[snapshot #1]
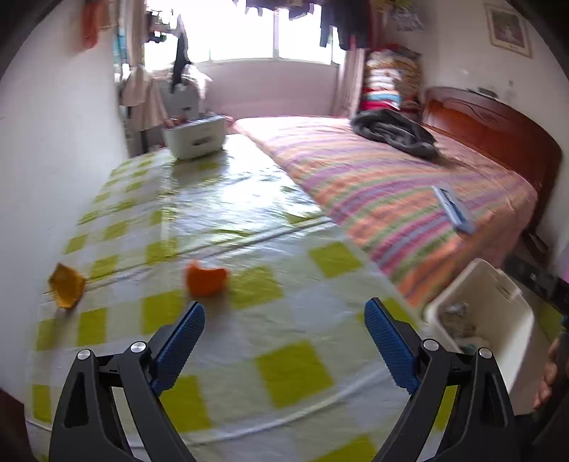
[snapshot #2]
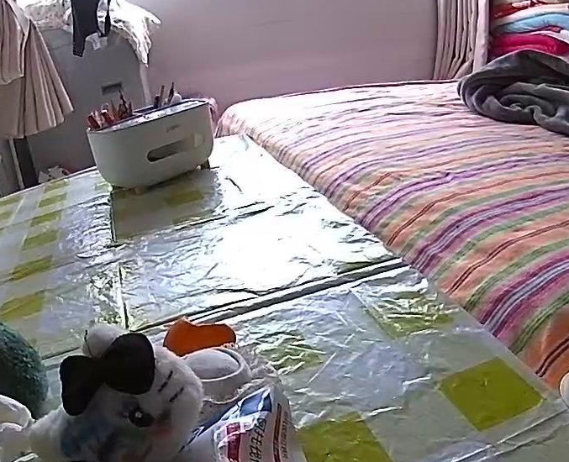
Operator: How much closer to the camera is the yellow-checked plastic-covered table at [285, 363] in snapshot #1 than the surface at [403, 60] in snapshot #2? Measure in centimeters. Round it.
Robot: 277
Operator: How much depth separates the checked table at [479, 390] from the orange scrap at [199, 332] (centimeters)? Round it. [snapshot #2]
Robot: 5
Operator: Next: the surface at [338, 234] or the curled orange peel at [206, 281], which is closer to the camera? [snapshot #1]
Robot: curled orange peel at [206, 281]
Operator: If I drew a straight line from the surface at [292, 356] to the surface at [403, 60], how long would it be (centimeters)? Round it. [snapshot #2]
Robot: 290
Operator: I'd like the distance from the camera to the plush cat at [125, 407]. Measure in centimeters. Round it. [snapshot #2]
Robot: 22
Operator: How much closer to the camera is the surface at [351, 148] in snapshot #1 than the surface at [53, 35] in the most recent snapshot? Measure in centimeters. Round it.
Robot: 116
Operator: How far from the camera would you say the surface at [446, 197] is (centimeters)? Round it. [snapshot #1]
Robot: 37
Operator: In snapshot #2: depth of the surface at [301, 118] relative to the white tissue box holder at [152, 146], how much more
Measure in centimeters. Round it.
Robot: 41
